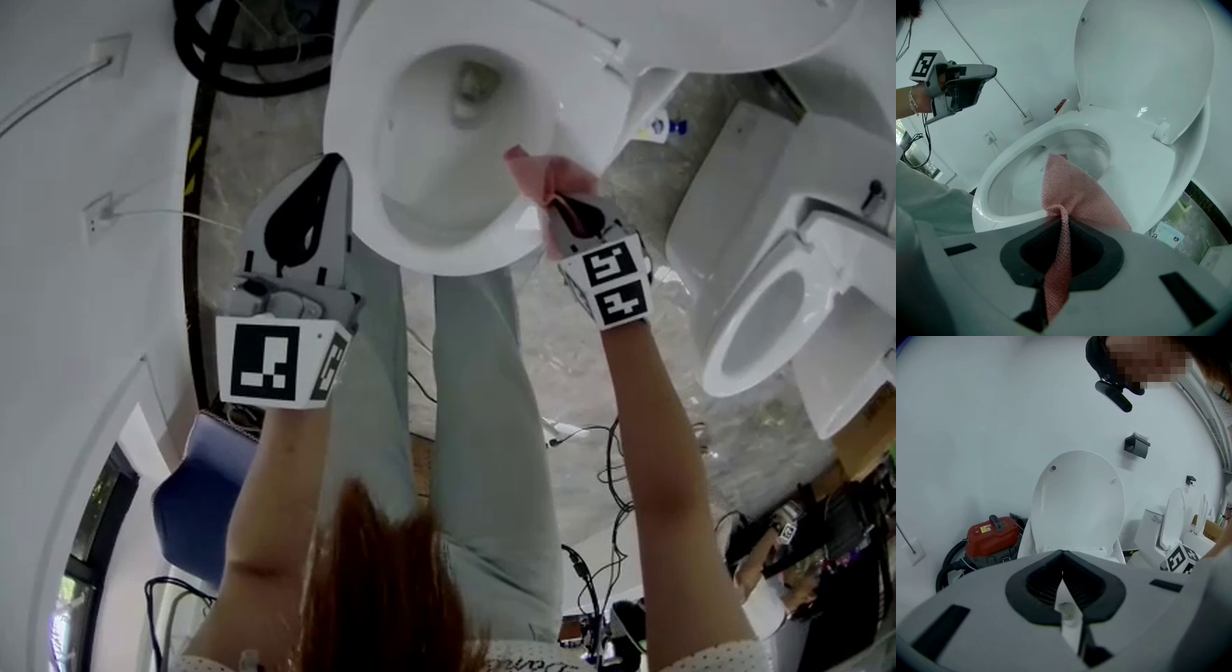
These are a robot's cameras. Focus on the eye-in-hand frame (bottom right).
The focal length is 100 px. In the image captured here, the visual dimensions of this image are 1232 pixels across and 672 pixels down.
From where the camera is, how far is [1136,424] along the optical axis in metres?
0.581

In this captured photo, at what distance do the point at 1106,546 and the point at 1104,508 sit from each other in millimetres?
166

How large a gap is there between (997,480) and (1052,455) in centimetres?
45.3

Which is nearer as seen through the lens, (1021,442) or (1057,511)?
(1057,511)

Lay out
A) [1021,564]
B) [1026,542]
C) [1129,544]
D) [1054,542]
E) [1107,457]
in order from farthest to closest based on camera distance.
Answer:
[1129,544], [1107,457], [1054,542], [1026,542], [1021,564]

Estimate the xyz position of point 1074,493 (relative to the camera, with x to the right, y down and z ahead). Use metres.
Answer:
(0.039, -0.039, 0.375)

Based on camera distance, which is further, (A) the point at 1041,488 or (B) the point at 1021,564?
(A) the point at 1041,488

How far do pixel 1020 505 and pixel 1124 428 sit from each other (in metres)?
1.013

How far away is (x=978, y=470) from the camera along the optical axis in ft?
1.921

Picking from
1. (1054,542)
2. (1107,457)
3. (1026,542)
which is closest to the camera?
(1026,542)

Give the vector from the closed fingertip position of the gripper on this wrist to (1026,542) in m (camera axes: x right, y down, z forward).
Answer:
(-0.137, 0.087, 0.220)

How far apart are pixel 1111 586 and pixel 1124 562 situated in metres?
0.414

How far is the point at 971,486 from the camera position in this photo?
53.2cm

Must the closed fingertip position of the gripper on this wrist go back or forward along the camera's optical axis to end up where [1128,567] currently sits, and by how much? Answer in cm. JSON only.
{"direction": "back", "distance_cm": 4.4}

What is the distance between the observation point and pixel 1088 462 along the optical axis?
36.8cm

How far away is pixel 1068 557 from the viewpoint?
93mm

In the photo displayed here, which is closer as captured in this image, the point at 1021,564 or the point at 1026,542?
the point at 1021,564

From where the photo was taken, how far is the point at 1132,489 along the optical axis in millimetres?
738

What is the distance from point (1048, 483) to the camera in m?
0.350

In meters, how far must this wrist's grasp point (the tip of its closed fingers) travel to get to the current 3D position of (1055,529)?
0.267

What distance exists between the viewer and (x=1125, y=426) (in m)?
0.588

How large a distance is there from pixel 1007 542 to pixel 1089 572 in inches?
18.72

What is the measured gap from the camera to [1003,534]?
1.355ft

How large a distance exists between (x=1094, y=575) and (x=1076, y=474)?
0.348m

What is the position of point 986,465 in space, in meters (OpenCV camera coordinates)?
(-0.596, -0.296, 0.612)

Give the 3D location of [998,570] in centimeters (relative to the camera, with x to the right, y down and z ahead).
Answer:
(-5.1, 5.3, 6.0)

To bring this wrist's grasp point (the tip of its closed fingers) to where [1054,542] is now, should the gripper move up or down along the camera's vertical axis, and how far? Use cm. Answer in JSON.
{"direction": "down", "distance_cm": 9.8}
